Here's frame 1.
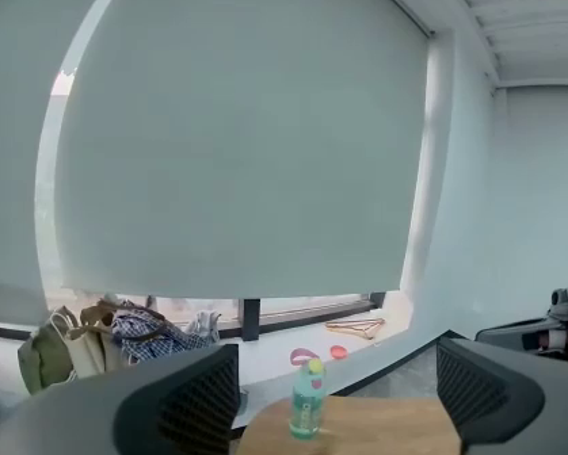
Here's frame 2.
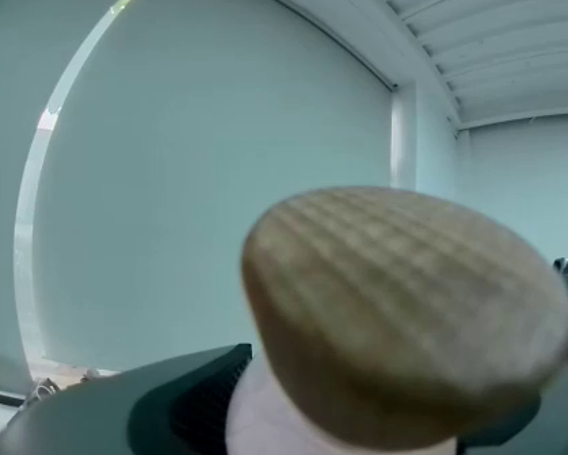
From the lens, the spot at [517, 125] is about 111 cm away.
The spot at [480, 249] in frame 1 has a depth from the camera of 133 cm.
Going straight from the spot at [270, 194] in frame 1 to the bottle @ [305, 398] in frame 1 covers 69 cm.
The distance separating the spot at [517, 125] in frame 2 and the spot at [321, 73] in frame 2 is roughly 210 cm.
